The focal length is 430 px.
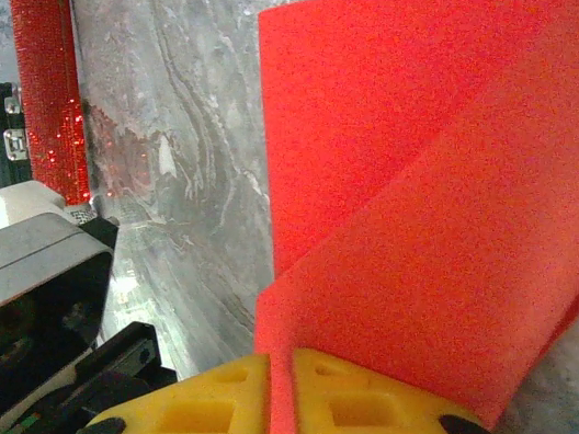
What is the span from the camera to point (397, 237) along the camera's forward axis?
0.070 metres

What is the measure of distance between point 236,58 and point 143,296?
189mm

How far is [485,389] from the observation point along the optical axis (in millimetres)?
65

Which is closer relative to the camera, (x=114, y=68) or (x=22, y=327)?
(x=22, y=327)

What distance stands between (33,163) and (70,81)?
0.067 m

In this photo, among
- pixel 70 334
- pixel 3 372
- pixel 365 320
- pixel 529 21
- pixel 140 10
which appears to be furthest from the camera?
pixel 140 10

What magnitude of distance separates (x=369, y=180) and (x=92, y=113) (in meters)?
0.289

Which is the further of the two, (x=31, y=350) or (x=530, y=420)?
(x=31, y=350)

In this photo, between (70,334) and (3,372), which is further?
(70,334)

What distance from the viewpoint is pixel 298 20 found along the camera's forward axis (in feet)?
0.280

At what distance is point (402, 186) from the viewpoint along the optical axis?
0.224 feet

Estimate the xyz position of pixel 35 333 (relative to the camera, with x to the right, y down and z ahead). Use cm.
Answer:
(-6.6, 3.0, 10.9)

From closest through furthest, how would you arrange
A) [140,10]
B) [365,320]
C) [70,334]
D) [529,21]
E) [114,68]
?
[529,21], [365,320], [70,334], [140,10], [114,68]

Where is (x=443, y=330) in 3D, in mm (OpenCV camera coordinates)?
(24, 17, 67)

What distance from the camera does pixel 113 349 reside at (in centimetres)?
16.4

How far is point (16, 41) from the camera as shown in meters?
0.293

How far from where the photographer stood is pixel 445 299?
66 millimetres

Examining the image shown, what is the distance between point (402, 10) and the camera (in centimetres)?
6.7

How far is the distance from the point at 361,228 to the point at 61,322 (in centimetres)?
9.1

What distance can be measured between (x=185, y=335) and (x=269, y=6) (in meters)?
0.153

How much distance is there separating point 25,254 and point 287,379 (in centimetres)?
7.1

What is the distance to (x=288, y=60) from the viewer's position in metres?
0.090

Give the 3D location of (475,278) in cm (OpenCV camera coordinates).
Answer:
(2.6, 0.9, 6.2)
